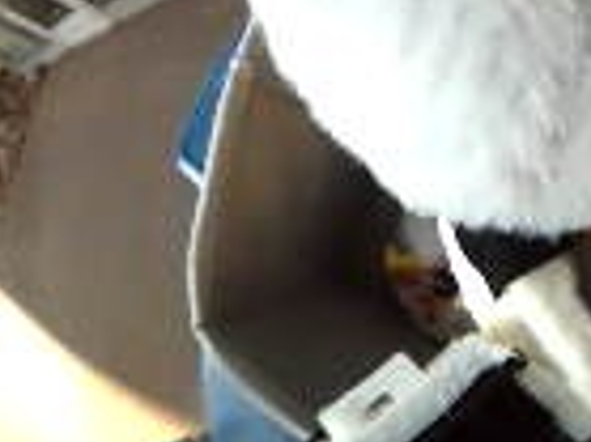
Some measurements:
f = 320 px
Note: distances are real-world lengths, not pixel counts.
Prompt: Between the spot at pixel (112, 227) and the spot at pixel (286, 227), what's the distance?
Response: 1.91 meters.

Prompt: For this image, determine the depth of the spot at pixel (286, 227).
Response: 0.17 meters.

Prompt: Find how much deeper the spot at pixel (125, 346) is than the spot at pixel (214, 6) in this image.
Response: 0.24 meters.

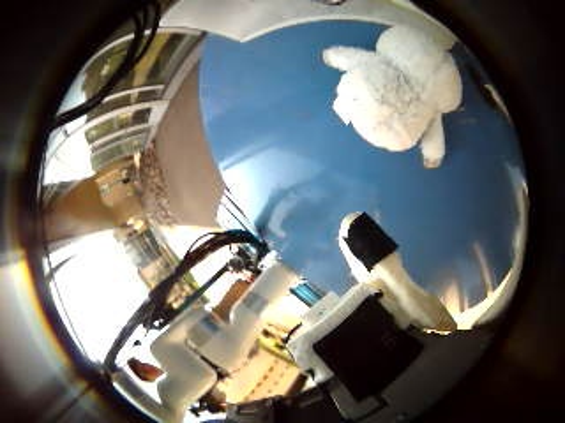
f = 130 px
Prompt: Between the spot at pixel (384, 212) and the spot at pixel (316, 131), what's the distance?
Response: 0.14 meters.

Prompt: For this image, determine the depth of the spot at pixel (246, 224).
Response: 0.40 meters.

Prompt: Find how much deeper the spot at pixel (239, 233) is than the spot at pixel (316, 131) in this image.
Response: 0.26 meters.

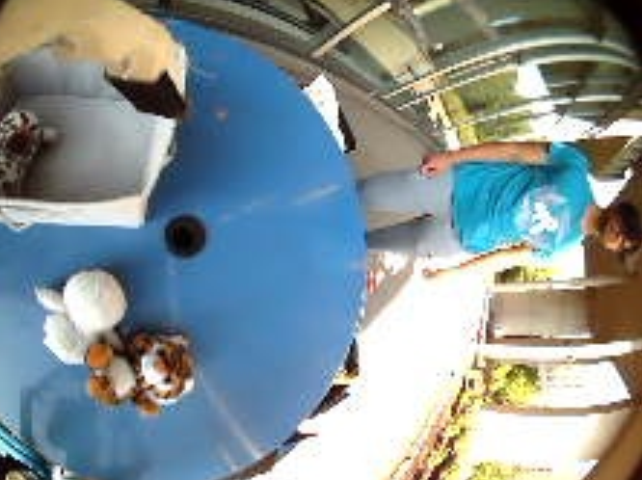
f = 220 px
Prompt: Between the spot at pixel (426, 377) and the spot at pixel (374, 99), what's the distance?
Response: 4.02 meters.

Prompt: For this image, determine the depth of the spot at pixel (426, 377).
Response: 3.02 meters.

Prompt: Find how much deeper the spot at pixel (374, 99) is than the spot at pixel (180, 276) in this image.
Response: 1.78 meters.

